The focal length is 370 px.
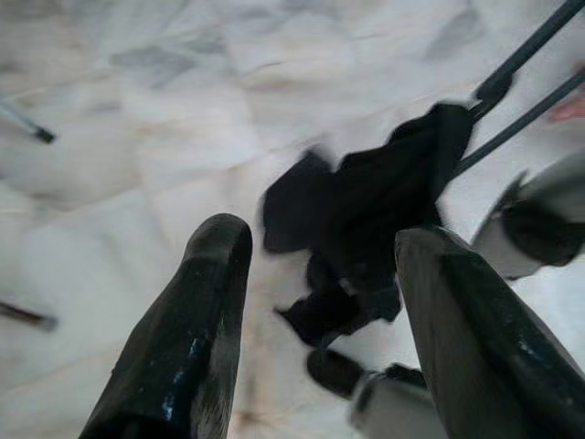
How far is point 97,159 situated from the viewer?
0.812m

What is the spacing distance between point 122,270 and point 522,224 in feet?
2.329

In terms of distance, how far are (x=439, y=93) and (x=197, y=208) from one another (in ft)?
1.958

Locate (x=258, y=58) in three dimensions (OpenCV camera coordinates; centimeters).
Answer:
(-8.7, -37.3, 85.2)

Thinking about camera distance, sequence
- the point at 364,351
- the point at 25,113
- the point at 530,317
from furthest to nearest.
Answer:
the point at 25,113 > the point at 364,351 > the point at 530,317

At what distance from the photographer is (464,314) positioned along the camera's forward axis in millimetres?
64

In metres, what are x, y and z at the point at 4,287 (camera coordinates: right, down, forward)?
(-0.613, 0.142, 0.770)

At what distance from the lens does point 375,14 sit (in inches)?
34.76

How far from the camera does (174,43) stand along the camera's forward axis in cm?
85.8

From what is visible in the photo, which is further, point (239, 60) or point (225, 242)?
point (239, 60)

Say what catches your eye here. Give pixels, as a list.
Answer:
- garment (376, 197)

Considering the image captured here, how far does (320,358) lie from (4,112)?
2.590ft

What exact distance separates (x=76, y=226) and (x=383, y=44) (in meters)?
0.809

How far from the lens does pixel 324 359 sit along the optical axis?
0.660 m

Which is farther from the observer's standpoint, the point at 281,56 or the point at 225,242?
the point at 281,56

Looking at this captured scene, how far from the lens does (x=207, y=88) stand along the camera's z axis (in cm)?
83.8

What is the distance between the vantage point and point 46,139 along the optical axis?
0.811 m

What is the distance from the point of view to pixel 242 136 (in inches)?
32.06
